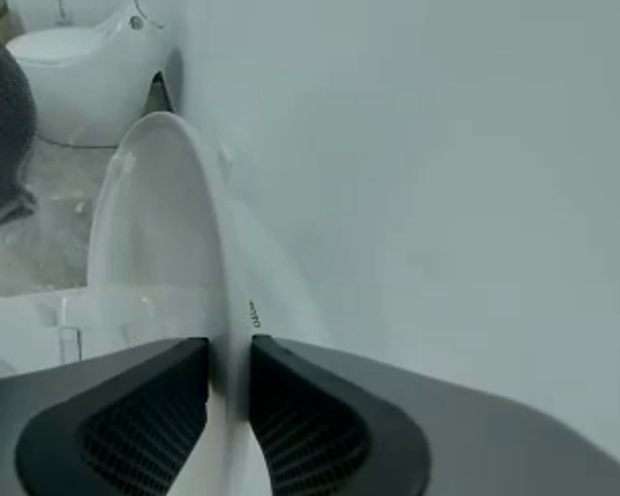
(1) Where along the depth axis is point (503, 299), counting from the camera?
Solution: 288 mm
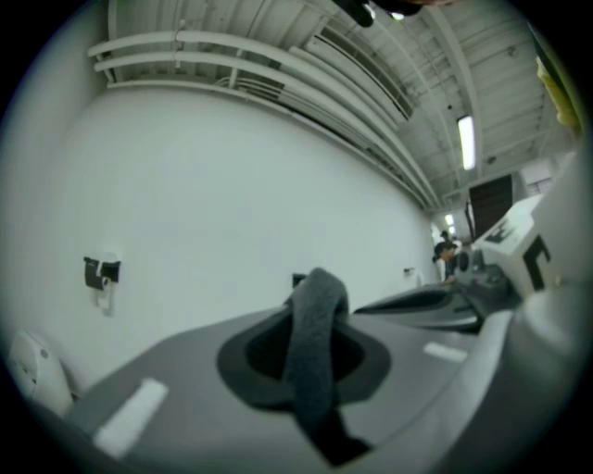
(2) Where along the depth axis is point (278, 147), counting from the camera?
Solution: 959 mm
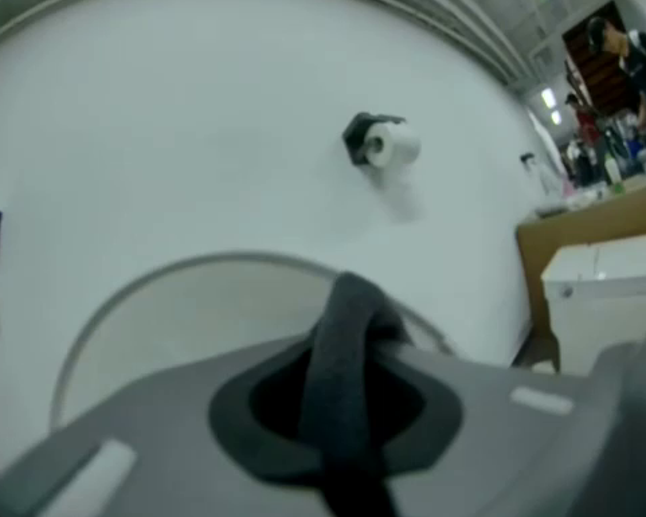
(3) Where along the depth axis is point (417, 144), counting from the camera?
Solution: 397 mm
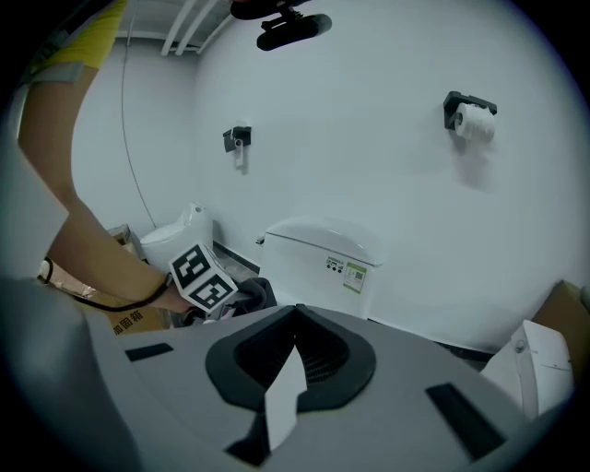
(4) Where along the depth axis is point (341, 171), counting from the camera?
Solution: 516 mm
